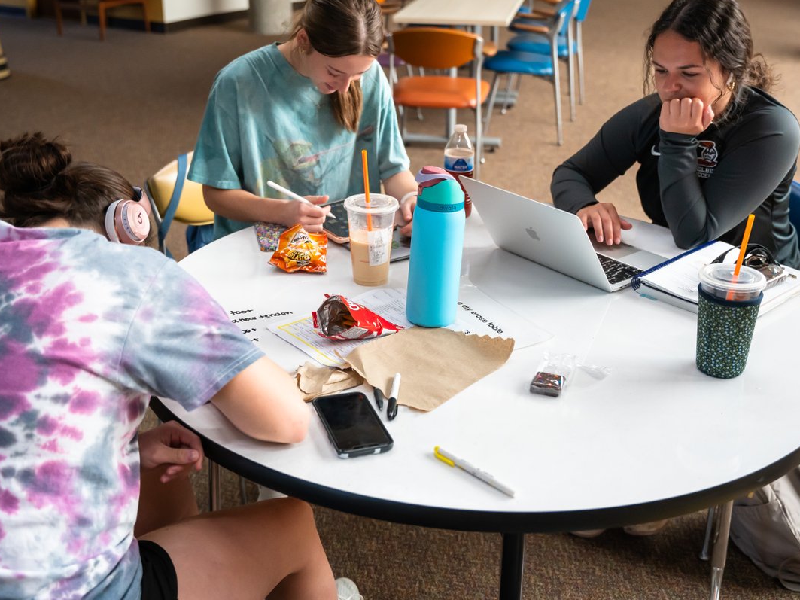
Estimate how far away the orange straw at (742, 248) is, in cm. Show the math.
Opposite edges: (752, 213), (733, 282)
Physical size ≈ 10.3 cm
Size in the image = √((752 - 733)² + (282 - 213)²) = 72 px
Focal length ≈ 830 px
Distance = focal length × physical size / size in the image = 830 × 10.3 / 72 = 118.7 cm
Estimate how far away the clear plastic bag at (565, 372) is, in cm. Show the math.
Opposite edges: (540, 364), (607, 376)
Physical size ≈ 10.2 cm
Size in the image = √((607 - 540)² + (376 - 364)²) = 68 px
Distance = focal length × physical size / size in the image = 830 × 10.2 / 68 = 124.5 cm
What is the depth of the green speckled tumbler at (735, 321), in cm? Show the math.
Opposite edges: (734, 265), (713, 377)
Physical size ≈ 16.5 cm
Size in the image = √((734 - 713)² + (377 - 265)²) = 114 px
Distance = focal length × physical size / size in the image = 830 × 16.5 / 114 = 120.1 cm
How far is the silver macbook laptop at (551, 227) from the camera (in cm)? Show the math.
Opposite edges: (462, 178), (665, 259)
Physical size ≈ 41.1 cm
Size in the image = √((665 - 462)² + (259 - 178)²) = 219 px
Distance = focal length × physical size / size in the image = 830 × 41.1 / 219 = 155.8 cm
